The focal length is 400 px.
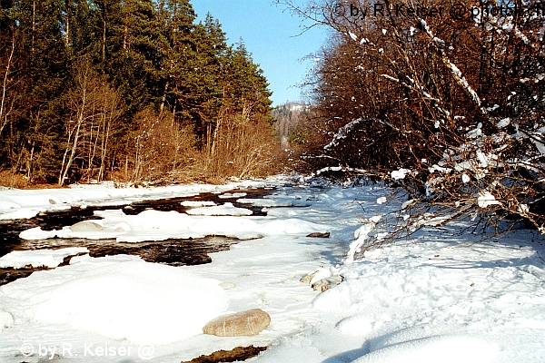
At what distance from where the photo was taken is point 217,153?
34219 millimetres

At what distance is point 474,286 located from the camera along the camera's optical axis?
450 centimetres

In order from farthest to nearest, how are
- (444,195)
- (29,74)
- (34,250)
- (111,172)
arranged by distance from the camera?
(111,172), (29,74), (34,250), (444,195)

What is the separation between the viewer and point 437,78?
21.7 ft

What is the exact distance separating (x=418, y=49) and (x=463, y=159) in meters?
2.85

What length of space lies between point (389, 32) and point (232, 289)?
4485 millimetres

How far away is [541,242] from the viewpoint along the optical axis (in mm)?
5520

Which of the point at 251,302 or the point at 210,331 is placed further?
the point at 251,302

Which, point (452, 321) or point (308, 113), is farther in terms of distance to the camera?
point (308, 113)

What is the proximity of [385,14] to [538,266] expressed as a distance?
4.38 m

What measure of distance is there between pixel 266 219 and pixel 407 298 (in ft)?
25.4

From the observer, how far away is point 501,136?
4605 millimetres

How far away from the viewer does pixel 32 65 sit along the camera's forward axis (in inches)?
889

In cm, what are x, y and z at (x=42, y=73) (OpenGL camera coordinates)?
(-1329, 621, -2284)

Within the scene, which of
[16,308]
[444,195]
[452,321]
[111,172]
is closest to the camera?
[452,321]

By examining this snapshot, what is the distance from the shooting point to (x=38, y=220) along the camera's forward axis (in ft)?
40.4

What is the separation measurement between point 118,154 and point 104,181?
2149 millimetres

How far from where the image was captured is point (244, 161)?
38.4m

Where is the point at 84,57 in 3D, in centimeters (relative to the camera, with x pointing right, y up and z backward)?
(-1175, 773, -2467)

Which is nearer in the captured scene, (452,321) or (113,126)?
(452,321)

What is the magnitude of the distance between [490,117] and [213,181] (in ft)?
92.8

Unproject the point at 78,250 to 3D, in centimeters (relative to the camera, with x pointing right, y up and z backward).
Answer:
(-393, -141, -802)

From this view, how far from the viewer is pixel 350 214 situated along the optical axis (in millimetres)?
12023
